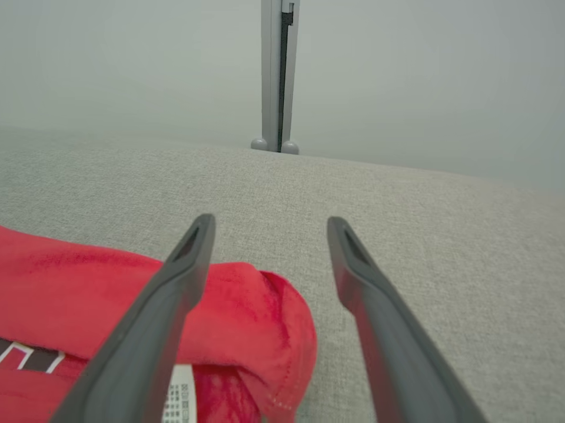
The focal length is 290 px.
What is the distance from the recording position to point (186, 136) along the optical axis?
2.196 feet

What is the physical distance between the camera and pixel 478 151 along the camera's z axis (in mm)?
570

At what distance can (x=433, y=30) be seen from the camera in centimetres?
46.7

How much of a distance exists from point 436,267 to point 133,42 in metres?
0.67

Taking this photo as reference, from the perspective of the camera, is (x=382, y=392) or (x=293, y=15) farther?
(x=293, y=15)

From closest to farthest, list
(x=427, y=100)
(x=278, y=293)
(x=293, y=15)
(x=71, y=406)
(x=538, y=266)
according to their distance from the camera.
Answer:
(x=71, y=406), (x=278, y=293), (x=538, y=266), (x=293, y=15), (x=427, y=100)

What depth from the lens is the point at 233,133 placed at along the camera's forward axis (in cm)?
64.3

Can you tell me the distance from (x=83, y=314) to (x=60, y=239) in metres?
0.09

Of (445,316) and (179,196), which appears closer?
(445,316)

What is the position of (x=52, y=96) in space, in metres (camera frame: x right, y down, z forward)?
(-0.566, -0.285, 0.670)

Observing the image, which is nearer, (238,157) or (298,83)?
(238,157)

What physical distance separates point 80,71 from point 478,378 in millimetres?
838

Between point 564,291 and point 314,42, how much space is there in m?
0.50

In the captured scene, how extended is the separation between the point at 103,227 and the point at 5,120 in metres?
0.86

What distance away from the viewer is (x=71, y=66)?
2.017ft

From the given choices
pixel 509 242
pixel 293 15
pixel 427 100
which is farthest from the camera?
pixel 427 100

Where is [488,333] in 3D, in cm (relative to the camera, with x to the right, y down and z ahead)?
(12.6, 7.5, 17.5)

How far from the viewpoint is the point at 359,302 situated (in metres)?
0.08

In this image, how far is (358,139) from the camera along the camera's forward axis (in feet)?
1.98

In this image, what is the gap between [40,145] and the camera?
347 mm

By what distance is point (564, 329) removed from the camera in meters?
0.18

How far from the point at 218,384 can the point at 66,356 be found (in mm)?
85

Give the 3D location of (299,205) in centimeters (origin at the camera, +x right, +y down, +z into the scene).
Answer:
(1.5, -0.6, 26.2)
